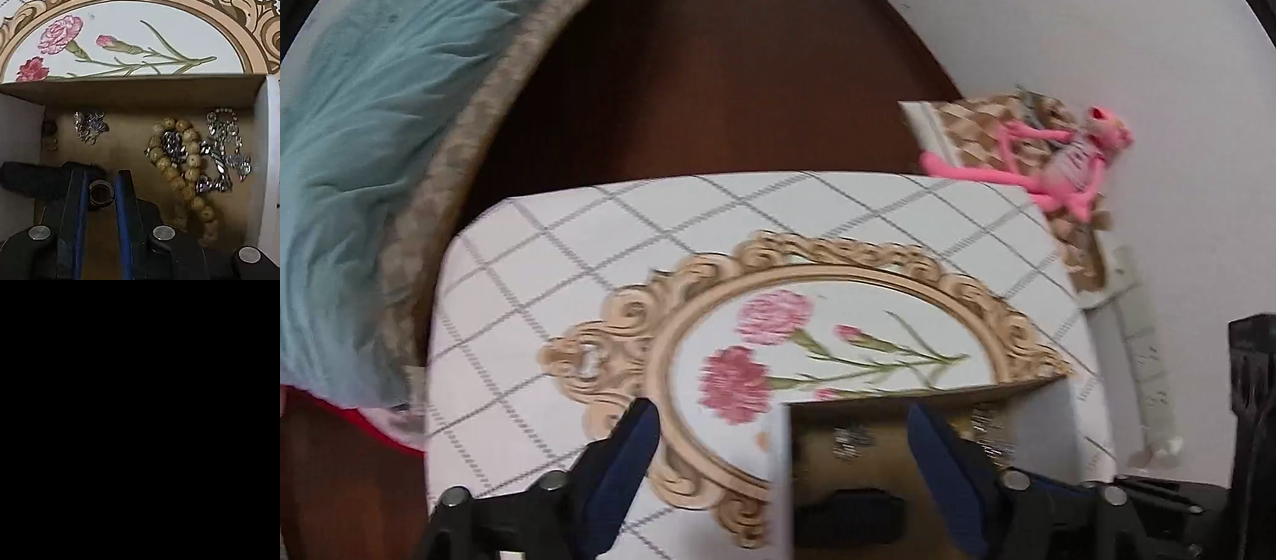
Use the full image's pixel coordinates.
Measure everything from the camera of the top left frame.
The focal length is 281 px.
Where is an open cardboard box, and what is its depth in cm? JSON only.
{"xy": [125, 89], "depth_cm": 15.8}
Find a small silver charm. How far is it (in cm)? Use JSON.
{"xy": [90, 127], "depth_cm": 21.8}
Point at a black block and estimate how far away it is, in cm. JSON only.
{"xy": [35, 178], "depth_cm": 17.2}
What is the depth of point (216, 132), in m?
0.173
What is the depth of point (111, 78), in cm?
14.1
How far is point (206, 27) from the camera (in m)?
0.193
